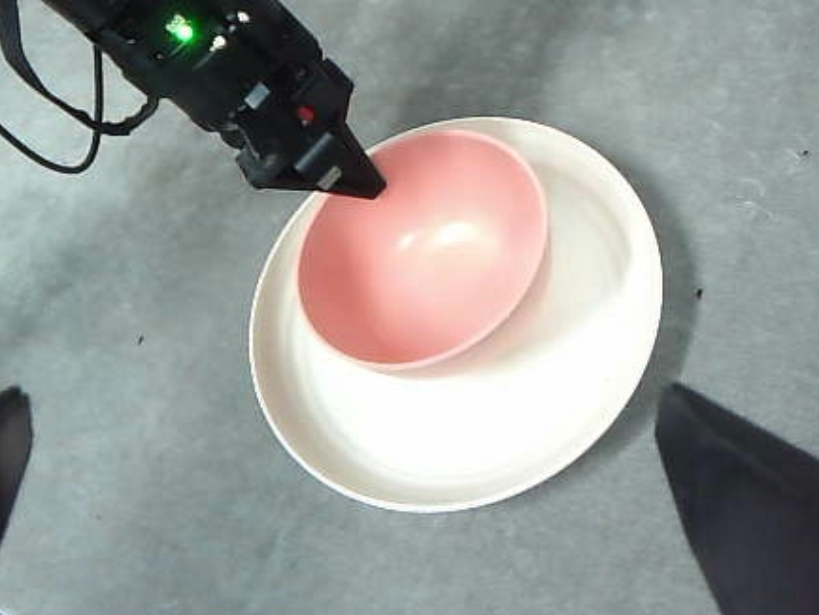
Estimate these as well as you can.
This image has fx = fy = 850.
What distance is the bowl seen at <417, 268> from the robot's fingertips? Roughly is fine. 31 cm
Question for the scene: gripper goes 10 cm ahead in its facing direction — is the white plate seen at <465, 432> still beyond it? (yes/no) yes
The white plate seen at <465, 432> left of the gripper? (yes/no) no
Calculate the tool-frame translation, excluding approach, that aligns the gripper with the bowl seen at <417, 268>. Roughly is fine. 4 cm right, 11 cm down
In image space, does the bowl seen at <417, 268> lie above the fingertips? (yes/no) yes
